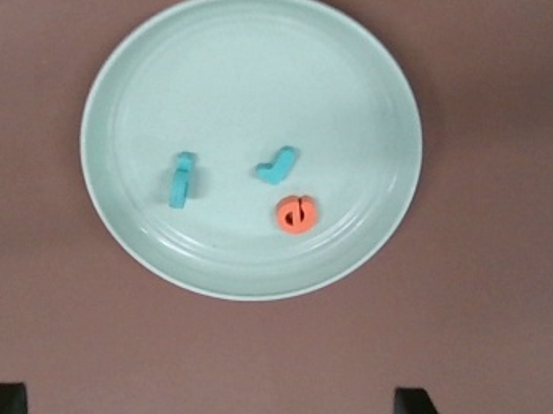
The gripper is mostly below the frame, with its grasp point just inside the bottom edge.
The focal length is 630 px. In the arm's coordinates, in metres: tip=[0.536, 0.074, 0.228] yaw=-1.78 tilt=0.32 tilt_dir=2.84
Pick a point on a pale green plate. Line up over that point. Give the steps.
Pale green plate: pixel (233, 75)
Where the gripper would land: (247, 107)
Gap right in the picture ≈ -0.007 m
Gap up in the picture ≈ 0.020 m
Picture right, in the arm's axes = (cos(yaw), sin(yaw)) = (cos(-1.78), sin(-1.78)) = (-0.208, -0.978)
Picture up, in the arm's axes = (-sin(yaw), cos(yaw)) = (0.978, -0.208)
Move = gap right × picture right + gap up × picture up = -0.007 × (-0.208, -0.978) + 0.020 × (0.978, -0.208) = (0.021, 0.003) m
New position = tip + move = (0.536, 0.074) + (0.021, 0.003) = (0.557, 0.077) m
Distance to move = √(0.021² + 0.003²) = 0.021 m
Lined up before moving (within 0.02 m)? 0.021 ≥ 0.02, so no
